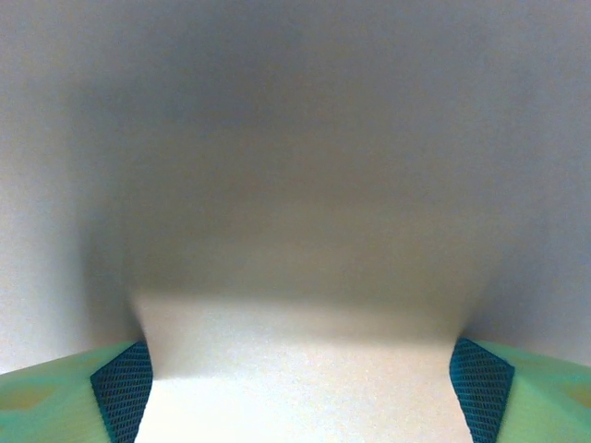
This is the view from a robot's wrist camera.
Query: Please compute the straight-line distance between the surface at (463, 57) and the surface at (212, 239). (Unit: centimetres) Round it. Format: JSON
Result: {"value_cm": 7}
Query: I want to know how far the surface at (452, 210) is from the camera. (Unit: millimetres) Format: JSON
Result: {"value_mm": 82}
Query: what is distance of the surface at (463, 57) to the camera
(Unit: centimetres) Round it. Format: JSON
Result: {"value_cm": 7}
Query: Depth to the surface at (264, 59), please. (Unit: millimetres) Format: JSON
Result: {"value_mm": 72}
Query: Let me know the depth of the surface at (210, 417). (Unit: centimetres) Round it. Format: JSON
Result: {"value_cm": 10}
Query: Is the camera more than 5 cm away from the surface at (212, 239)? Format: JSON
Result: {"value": true}
